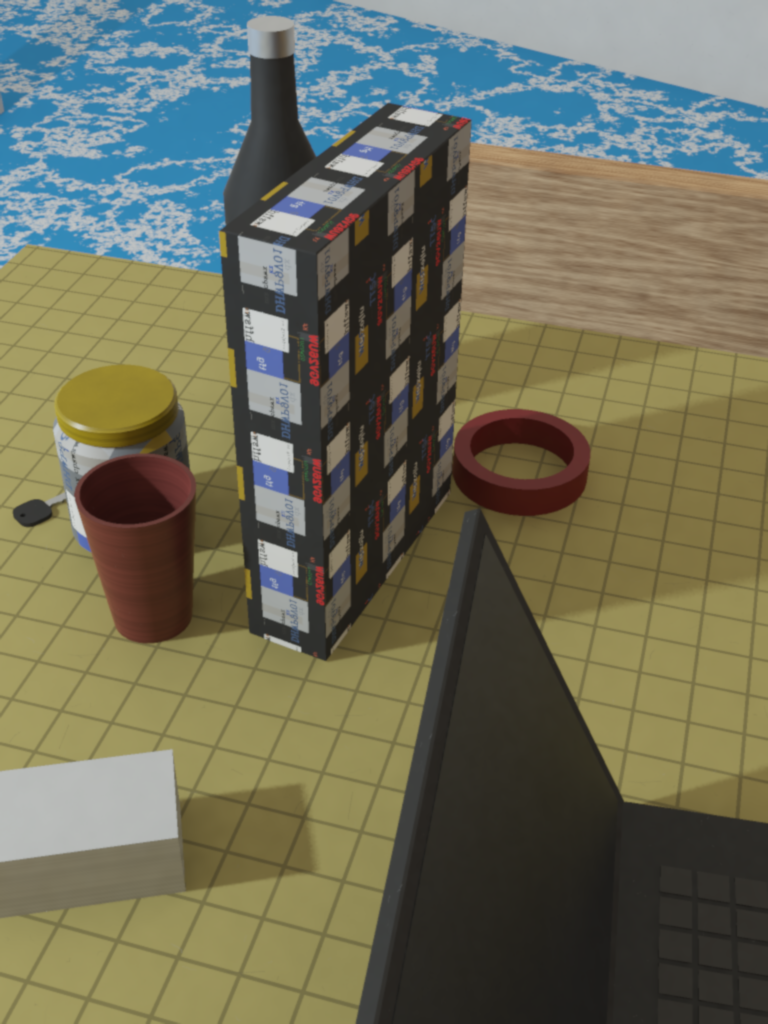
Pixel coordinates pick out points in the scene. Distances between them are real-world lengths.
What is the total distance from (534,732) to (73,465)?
37.6 cm

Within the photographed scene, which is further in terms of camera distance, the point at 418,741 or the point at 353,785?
the point at 353,785

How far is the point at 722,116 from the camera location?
10.337 feet

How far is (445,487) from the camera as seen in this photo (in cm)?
90.5

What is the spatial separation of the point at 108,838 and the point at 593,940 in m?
0.240

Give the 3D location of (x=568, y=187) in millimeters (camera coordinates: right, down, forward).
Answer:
(289, -509, 1985)

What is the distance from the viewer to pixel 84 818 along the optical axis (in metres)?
0.637

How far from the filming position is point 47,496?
2.991 ft

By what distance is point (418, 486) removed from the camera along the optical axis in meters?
0.850

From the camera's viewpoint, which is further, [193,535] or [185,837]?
[193,535]

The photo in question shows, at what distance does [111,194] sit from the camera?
9.066 feet

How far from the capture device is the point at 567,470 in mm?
904

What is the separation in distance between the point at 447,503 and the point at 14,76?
283.0cm

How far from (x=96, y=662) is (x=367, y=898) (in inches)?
9.38

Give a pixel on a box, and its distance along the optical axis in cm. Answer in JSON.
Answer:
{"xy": [345, 367], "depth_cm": 68.1}

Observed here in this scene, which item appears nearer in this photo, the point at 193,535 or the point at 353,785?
the point at 353,785

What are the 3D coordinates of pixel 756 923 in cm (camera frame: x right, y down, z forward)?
(18.6, 20.6, 63.2)

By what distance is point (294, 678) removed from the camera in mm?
776
